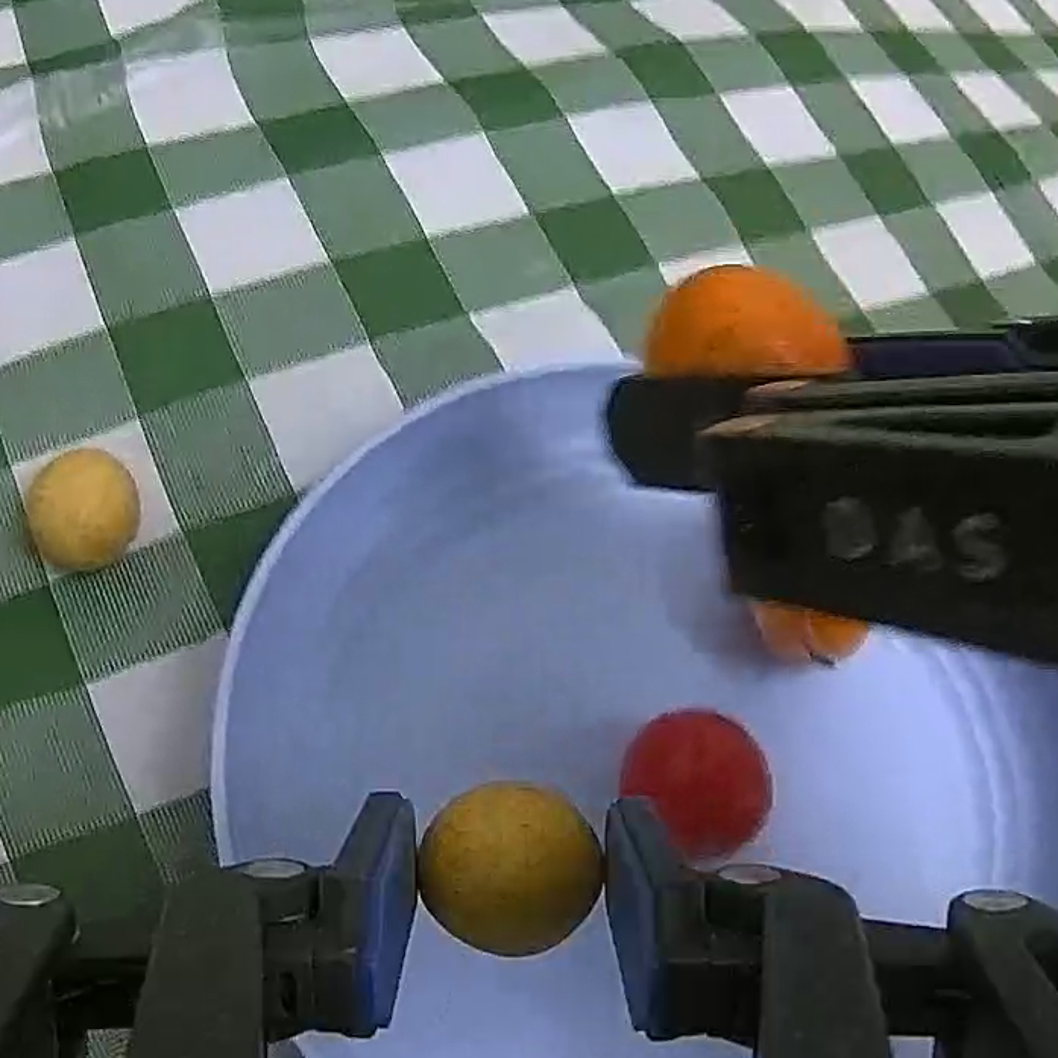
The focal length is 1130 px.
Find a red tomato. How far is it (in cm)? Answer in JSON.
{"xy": [694, 765], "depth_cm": 22.2}
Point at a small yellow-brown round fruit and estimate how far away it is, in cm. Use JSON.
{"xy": [509, 853], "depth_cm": 13.6}
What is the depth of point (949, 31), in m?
0.429
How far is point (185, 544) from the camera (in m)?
0.250
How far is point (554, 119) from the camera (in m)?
0.335
